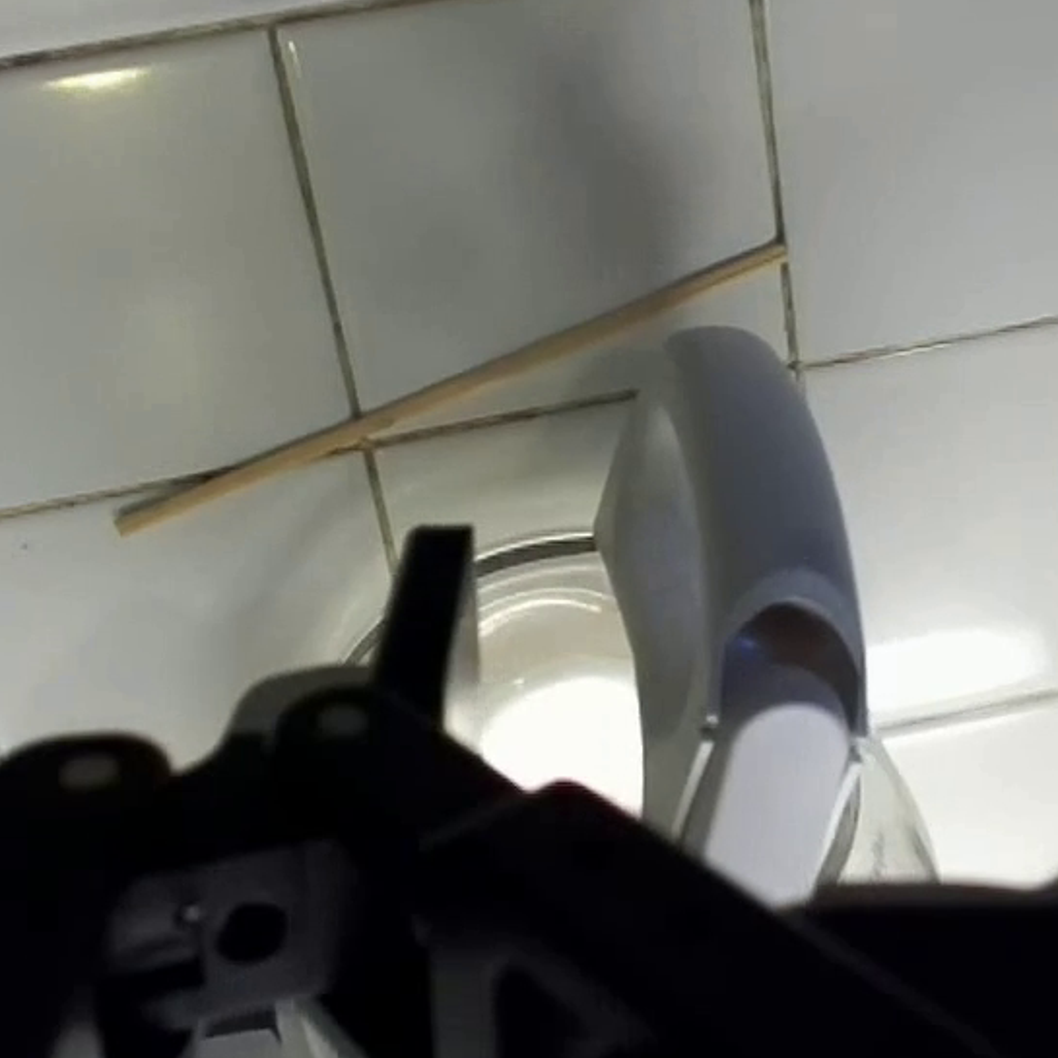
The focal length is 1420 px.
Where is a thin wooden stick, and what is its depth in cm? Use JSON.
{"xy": [581, 336], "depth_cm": 35.6}
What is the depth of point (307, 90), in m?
0.33
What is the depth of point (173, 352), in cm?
34.6
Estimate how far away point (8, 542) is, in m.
0.36
